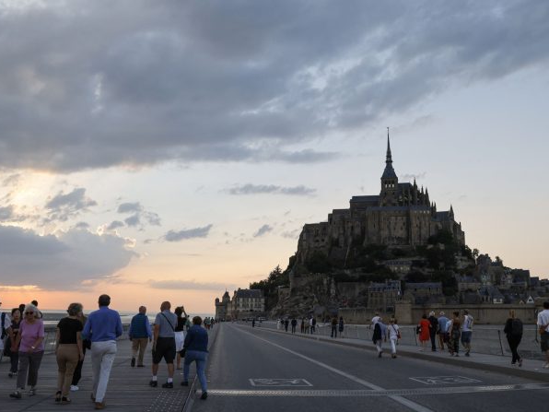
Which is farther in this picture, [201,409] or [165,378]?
[165,378]

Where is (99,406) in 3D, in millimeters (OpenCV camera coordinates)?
(-2664, 3055, 8927)

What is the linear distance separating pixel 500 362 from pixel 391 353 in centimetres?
595

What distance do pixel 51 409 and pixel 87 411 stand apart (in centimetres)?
65

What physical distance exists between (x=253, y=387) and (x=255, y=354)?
11.6m

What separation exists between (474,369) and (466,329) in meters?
3.87

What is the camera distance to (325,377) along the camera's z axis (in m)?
15.1

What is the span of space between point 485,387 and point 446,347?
15.0m

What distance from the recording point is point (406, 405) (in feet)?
33.3

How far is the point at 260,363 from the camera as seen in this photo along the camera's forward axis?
776 inches

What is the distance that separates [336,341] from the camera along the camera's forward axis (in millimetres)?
35225

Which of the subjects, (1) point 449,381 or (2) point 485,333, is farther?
(2) point 485,333

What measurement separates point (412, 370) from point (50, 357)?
40.0 ft

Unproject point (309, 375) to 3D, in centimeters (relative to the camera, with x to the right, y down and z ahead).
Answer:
(93, 456, 1558)

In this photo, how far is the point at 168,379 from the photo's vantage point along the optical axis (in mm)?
12382

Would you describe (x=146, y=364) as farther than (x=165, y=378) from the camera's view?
Yes

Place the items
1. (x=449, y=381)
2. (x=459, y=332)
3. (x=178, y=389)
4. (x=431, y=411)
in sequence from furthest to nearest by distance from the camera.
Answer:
(x=459, y=332), (x=449, y=381), (x=178, y=389), (x=431, y=411)

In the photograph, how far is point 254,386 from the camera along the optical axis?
43.4ft

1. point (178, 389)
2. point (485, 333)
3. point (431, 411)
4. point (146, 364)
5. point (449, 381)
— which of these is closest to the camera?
point (431, 411)

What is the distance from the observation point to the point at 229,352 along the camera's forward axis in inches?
1020

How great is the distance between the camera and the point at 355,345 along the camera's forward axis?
30.6 metres

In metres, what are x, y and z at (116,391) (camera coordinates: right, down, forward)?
(-3.04, 3.57, 11.29)

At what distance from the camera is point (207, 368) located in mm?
18184
